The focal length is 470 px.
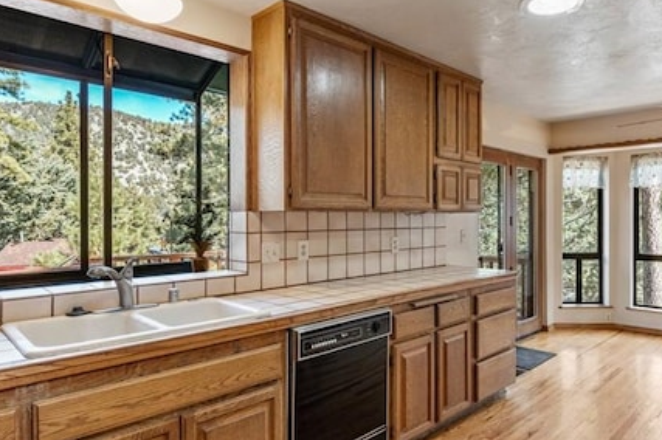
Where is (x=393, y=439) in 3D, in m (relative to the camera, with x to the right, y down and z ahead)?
(0.33, 1.13, 2.39)

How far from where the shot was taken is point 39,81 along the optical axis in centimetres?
227

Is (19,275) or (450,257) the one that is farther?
(450,257)

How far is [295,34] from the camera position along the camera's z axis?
7.66 feet

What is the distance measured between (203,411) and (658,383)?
3.28 m

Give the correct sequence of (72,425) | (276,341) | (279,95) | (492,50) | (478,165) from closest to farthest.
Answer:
1. (72,425)
2. (276,341)
3. (279,95)
4. (492,50)
5. (478,165)

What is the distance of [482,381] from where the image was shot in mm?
2893

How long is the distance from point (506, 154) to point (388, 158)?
212 centimetres

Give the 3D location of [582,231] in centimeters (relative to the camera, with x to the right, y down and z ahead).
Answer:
(280, 13, 487)

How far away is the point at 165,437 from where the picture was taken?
166 cm

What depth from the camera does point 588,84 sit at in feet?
11.3

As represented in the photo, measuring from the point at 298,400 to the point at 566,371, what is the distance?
2613 mm

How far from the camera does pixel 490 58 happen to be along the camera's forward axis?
9.68 feet

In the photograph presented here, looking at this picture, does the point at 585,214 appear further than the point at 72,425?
Yes

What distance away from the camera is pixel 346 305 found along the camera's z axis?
2.16 m

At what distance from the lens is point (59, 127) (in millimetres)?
2314

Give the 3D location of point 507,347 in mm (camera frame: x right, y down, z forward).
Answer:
(1224, 882, 3093)

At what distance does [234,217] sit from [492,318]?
5.74 feet

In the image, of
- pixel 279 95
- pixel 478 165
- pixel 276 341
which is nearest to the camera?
pixel 276 341

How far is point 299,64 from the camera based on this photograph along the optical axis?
2.35 metres

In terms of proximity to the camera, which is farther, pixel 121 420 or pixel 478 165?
pixel 478 165

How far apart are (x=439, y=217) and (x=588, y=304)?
8.27 feet

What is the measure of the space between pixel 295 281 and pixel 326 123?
911 millimetres
